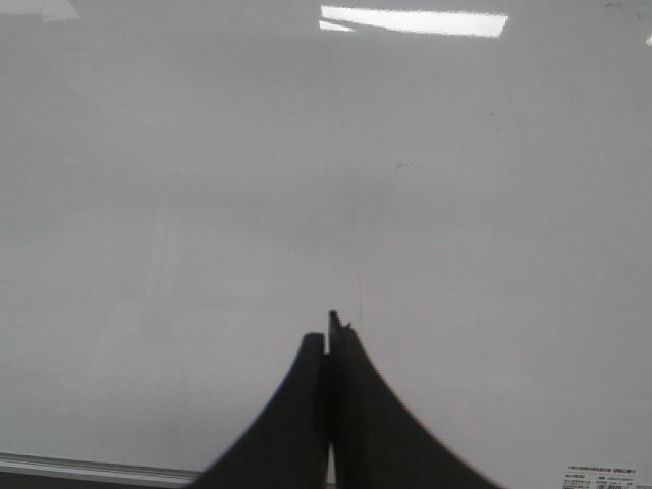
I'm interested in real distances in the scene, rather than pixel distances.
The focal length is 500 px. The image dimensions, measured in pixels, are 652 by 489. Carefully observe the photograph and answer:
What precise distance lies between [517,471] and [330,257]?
19.6cm

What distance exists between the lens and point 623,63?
315 millimetres

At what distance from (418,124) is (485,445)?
0.22m

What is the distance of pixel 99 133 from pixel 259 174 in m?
0.10

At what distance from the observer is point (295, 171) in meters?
0.32

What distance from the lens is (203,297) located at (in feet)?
1.06

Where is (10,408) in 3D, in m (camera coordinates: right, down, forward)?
(-0.230, 0.126, 0.362)

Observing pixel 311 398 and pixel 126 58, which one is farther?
pixel 126 58

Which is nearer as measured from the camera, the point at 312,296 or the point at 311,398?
the point at 311,398

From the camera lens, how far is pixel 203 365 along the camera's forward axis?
337 millimetres

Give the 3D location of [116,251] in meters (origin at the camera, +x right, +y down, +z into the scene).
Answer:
(-0.137, 0.011, 0.323)

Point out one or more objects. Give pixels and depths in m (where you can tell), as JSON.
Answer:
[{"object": "frame strip", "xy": [93, 470], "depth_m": 0.378}, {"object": "small printed label", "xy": [601, 477]}]

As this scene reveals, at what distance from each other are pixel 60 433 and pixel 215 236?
7.72 inches

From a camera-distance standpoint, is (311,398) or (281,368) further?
(281,368)

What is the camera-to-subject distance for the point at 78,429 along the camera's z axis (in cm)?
36.5

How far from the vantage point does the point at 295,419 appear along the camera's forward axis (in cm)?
7.8

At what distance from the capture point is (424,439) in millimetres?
73

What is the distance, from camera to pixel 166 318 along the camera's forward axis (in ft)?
1.08
